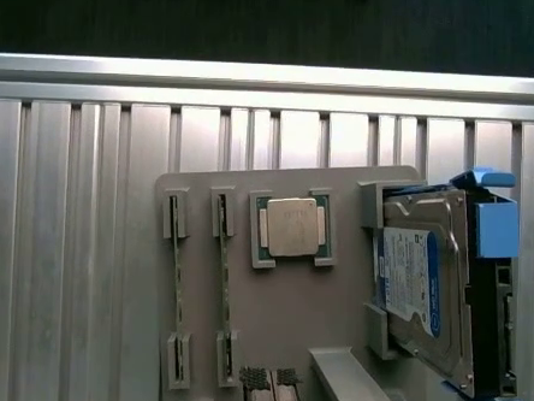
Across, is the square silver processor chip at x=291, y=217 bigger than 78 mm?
No.
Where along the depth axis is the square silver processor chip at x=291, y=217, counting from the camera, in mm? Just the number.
357
